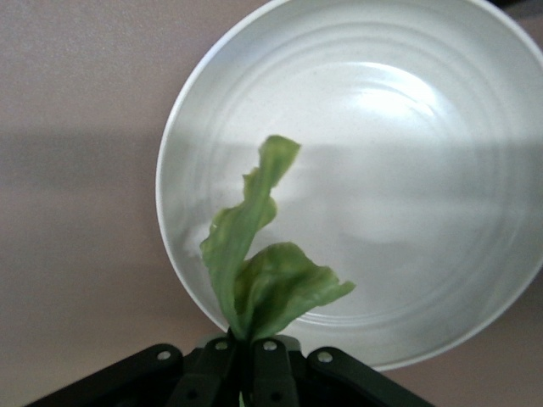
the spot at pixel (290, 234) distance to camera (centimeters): 18.1
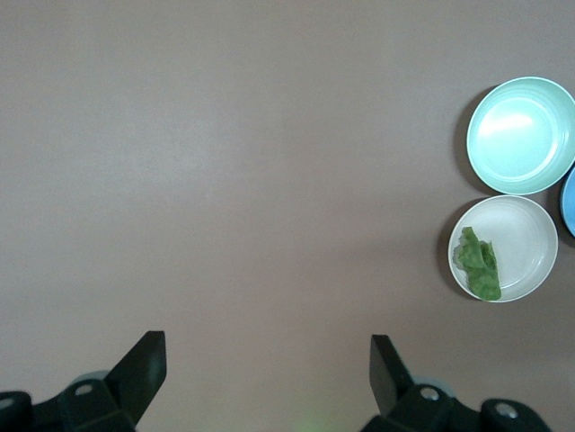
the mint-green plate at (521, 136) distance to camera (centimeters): 60.8
